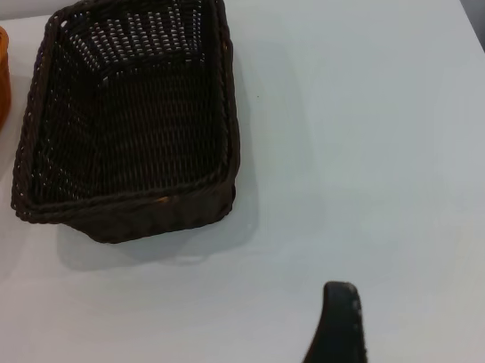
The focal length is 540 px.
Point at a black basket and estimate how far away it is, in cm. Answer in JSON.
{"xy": [130, 108], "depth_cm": 61.1}
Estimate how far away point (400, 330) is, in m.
0.465
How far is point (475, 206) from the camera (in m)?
0.524
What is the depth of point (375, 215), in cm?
52.5
